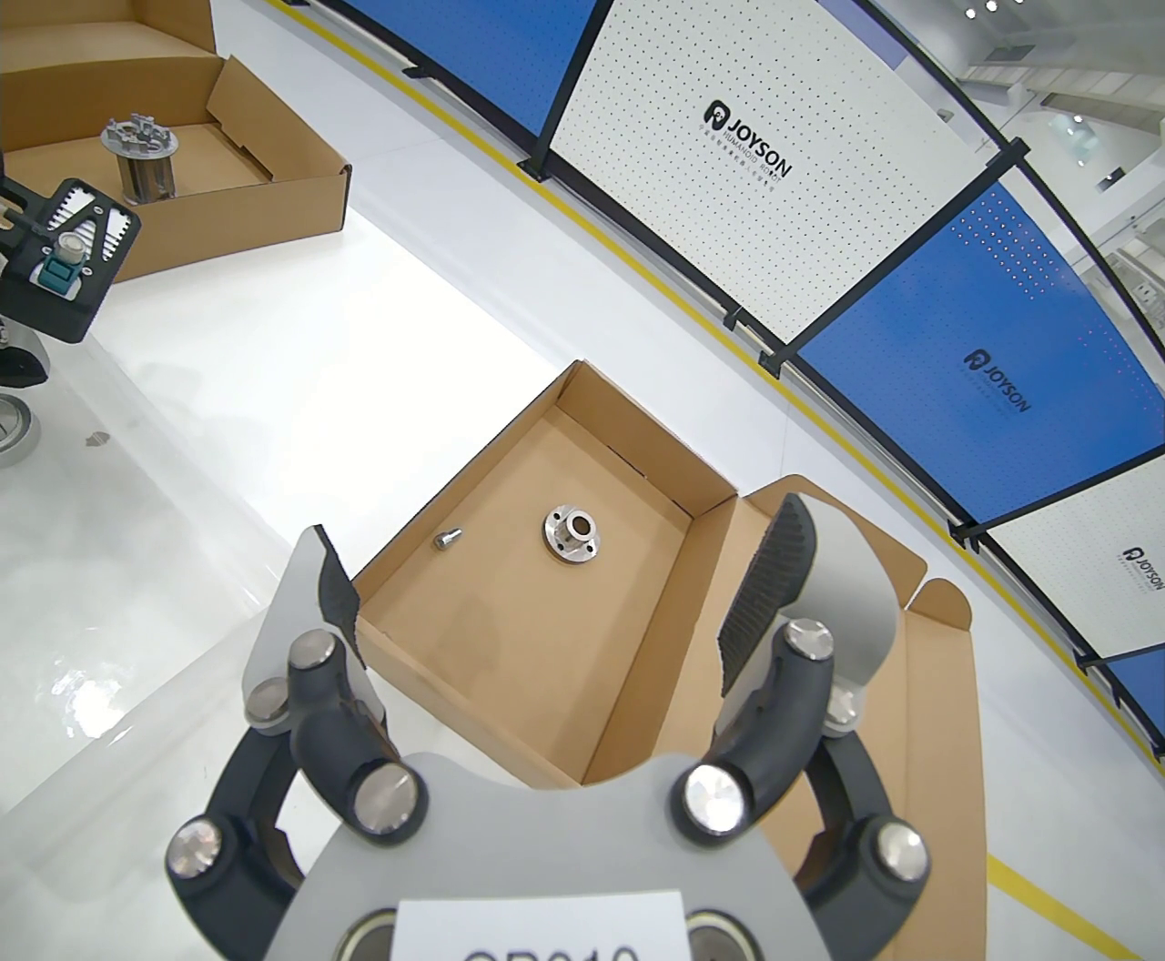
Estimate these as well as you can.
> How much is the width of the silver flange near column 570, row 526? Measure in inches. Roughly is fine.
2 in.
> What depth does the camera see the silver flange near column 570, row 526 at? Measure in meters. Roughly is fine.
0.38 m.
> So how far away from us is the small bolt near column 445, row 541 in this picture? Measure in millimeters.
333 mm.
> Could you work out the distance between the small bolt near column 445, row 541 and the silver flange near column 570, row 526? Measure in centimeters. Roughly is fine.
10 cm.
